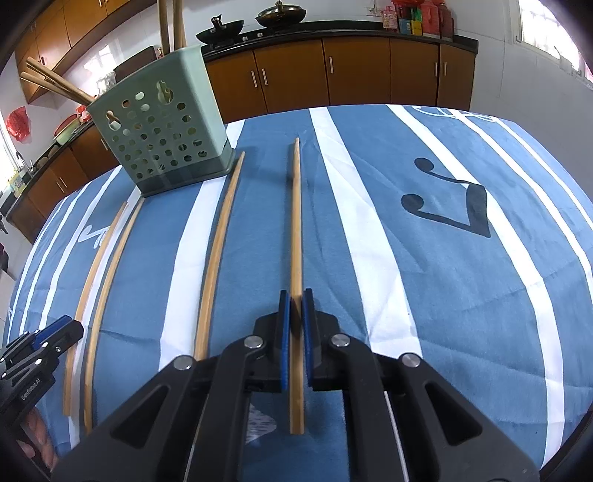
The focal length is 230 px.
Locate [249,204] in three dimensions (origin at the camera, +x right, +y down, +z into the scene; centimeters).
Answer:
(-3.9, -3.1, 19.0)

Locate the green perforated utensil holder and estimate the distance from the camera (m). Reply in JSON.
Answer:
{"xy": [162, 141], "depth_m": 0.186}

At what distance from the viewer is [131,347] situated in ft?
0.397

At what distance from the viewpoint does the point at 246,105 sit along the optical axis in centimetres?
113.2

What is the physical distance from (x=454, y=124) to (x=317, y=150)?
24.3cm

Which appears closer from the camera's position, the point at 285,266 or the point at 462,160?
the point at 285,266

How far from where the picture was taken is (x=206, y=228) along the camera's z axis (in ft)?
0.594

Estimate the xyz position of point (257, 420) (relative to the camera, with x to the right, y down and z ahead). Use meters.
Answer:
(-0.020, 0.093, 0.090)

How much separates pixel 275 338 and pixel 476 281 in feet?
0.436

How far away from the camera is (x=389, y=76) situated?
3.391 feet

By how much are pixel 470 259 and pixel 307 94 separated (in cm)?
132.5

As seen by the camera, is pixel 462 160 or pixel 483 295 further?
pixel 462 160

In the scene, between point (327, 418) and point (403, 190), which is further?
point (403, 190)

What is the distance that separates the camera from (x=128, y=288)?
0.154 m

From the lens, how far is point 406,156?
208 millimetres

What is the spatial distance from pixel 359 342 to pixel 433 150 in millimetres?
240

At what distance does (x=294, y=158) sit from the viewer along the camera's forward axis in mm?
223

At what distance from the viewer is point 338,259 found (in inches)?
5.68
